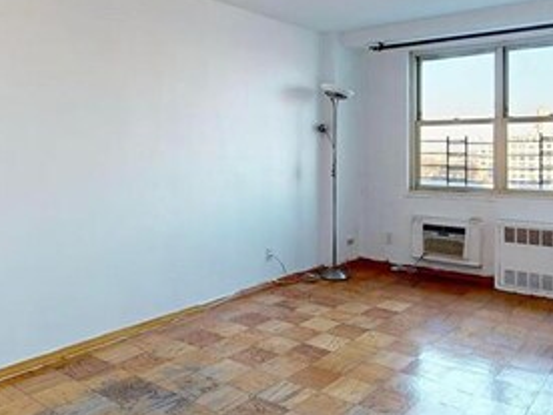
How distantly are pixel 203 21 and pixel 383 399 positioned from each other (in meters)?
2.87

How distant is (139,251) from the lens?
3.62 metres

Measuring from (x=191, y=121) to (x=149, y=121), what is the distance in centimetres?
43

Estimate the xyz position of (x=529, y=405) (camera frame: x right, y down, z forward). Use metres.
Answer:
(1.21, 0.95, 2.88)

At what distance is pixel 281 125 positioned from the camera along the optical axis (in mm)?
4957

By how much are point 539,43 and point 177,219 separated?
353cm

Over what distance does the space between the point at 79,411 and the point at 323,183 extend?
3448 mm

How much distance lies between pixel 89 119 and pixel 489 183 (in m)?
3.77

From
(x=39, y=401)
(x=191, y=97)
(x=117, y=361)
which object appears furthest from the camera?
(x=191, y=97)

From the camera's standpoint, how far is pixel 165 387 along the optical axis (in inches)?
113

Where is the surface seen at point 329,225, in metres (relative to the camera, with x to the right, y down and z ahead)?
(0.50, 0.16, 5.52)

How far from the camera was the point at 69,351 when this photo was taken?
10.5 ft

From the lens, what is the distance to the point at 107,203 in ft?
11.0

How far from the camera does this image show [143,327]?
3.66 metres

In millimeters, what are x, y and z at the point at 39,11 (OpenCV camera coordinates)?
(-1371, -1129, 2842)

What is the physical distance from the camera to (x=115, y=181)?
11.2ft

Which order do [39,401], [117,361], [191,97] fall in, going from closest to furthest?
[39,401] → [117,361] → [191,97]

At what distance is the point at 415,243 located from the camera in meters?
5.53

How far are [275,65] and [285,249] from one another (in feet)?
5.61

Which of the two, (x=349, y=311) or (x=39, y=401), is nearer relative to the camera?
(x=39, y=401)

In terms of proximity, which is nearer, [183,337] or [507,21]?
[183,337]

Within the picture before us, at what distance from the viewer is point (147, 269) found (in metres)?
3.70

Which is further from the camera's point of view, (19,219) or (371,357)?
(371,357)
